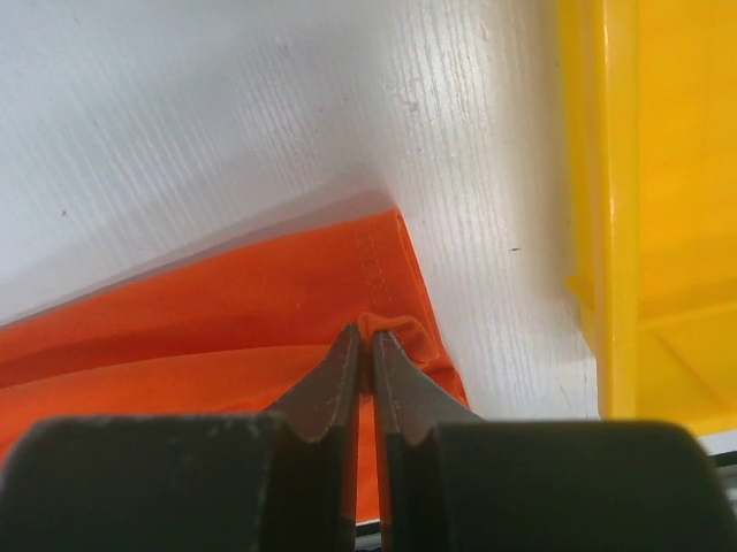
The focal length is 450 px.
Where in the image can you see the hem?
(397,328)

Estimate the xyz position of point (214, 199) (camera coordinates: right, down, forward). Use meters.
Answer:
(-0.070, -0.037, 0.202)

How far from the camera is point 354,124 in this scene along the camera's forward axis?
18.9 centimetres

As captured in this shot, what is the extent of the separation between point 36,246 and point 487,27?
22.4 cm

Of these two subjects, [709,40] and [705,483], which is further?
[709,40]

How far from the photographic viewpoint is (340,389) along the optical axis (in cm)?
9.1

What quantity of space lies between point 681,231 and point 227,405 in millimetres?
226

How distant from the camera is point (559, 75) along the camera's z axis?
0.594 ft

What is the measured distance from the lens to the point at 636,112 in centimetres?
13.0

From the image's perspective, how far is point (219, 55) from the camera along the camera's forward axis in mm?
176

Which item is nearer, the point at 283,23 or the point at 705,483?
the point at 705,483

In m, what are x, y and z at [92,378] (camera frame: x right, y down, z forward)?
(-0.125, 0.044, 0.201)

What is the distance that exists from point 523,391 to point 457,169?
0.453 feet

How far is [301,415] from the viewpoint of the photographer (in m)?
0.08

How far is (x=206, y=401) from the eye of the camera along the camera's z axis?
0.641 ft

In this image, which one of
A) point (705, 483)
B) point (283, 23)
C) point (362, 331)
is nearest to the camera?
point (705, 483)

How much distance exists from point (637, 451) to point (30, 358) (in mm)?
256

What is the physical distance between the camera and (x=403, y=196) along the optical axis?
0.667 feet
